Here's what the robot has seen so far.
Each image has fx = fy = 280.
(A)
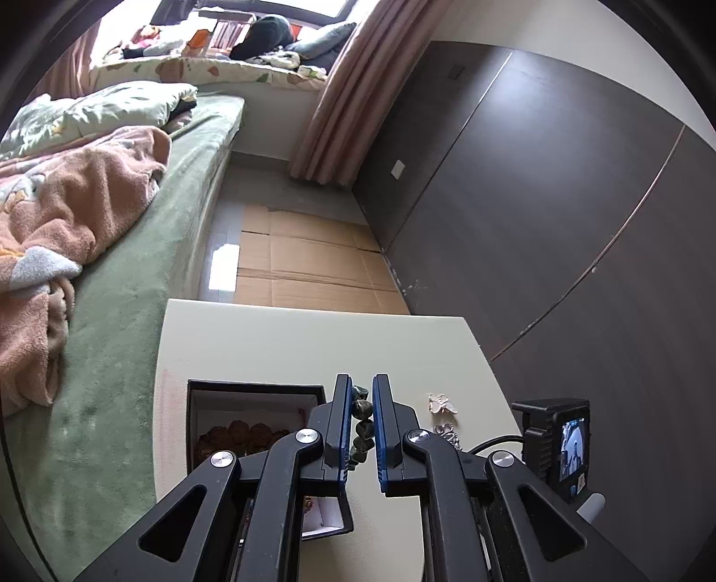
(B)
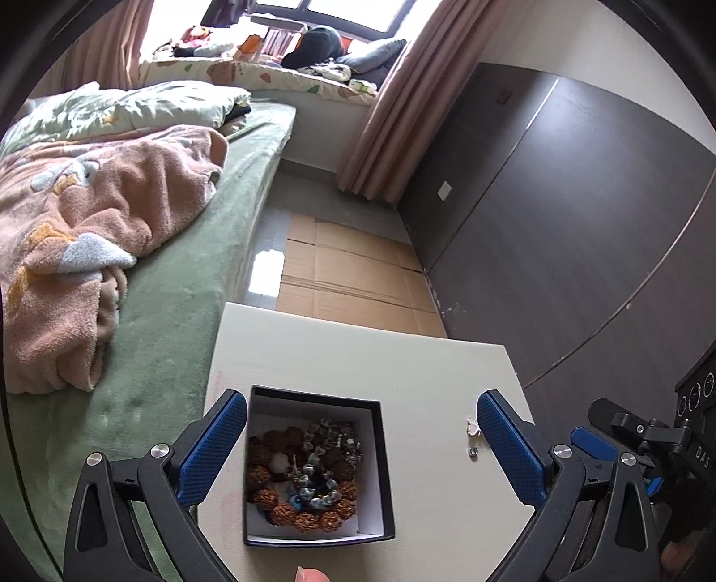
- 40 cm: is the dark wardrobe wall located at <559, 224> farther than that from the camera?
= yes
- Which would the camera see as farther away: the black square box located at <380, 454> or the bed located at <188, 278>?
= bed
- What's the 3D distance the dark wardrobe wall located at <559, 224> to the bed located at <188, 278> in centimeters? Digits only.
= 91.8
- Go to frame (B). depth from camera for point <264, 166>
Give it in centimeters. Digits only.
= 56.6
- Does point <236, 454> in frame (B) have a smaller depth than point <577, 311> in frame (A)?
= yes
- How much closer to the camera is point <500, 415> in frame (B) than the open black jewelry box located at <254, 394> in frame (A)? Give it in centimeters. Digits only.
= 10.1
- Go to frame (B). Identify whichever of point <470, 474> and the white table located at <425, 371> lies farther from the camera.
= white table located at <425, 371>
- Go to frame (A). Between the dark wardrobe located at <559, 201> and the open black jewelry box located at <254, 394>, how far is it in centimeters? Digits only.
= 80.3
